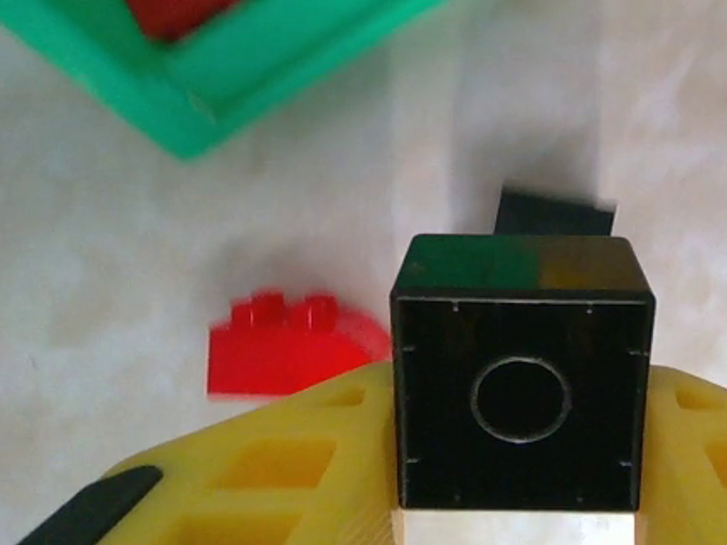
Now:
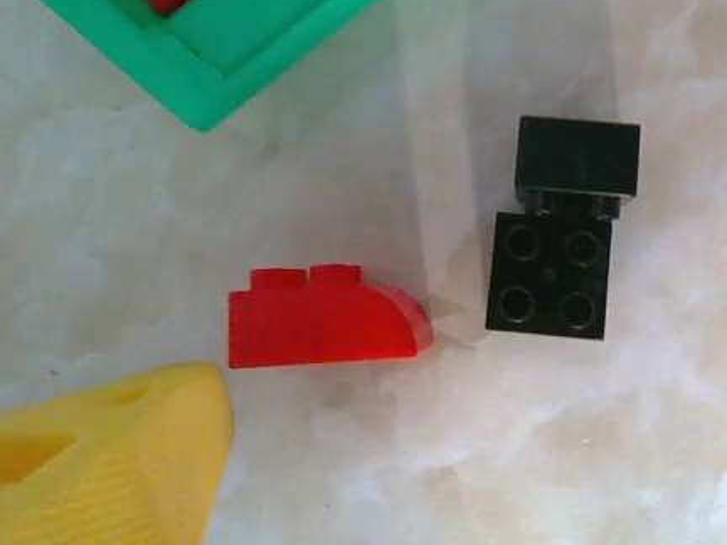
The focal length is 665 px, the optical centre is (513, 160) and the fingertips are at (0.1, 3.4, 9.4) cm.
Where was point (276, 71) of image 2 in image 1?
[263, 110]
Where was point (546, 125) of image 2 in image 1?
[524, 201]
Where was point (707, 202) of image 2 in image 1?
[669, 263]
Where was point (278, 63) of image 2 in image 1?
[265, 104]
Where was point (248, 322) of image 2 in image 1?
[225, 350]
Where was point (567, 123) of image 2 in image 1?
[545, 202]
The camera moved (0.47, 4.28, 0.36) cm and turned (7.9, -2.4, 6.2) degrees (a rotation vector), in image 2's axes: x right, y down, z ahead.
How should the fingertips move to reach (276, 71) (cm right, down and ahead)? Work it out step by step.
In image 1: (263, 110)
Lens distortion: small
With the camera's turn undone = (263, 110) rotated by (-7.9, 2.4, -6.2) degrees = (295, 227)
Disparity in y = 227 - 71 = 156 px
Pixels from centre = 227 - 160 = 67 px
Depth = (focal length × move down - pixels from centre × move ahead) / disparity = (665 × 4.28 - 67 × 0.36) / 156 = (2846.2 - 24.12) / 156 = 2822.08 / 156 = 18.1 cm
Right of the camera = (x - centre x) × depth / focal length = (276 - 513) × 18.1 / 665 = -6.5 cm
Down from the camera = (y - centre y) × depth / focal length = (71 - 160) × 18.1 / 665 = -2.4 cm
Offset = (right, down, depth) - fingertips = (-6.5, -2.4, 18.1) - (0.1, 3.4, 9.4) = (-6.6, -5.8, 8.7) cm
Between the fingers? no
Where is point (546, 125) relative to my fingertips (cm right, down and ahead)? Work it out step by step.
In image 1: (524, 201)
Lens distortion: small
With the camera's turn undone = (524, 201) rotated by (-7.9, 2.4, -6.2) degrees = (562, 291)
Disparity in y = 291 - 125 = 166 px
Pixels from centre = 291 - 160 = 131 px
Depth = (focal length × move down - pixels from centre × move ahead) / disparity = (665 × 4.28 - 131 × 0.36) / 166 = (2846.2 - 47.16) / 166 = 2799.04 / 166 = 16.9 cm
Right of the camera = (x - centre x) × depth / focal length = (546 - 513) × 16.9 / 665 = 0.8 cm
Down from the camera = (y - centre y) × depth / focal length = (125 - 160) × 16.9 / 665 = -0.9 cm
Offset = (right, down, depth) - fingertips = (0.8, -0.9, 16.9) - (0.1, 3.4, 9.4) = (0.7, -4.3, 7.5) cm
Between the fingers? no
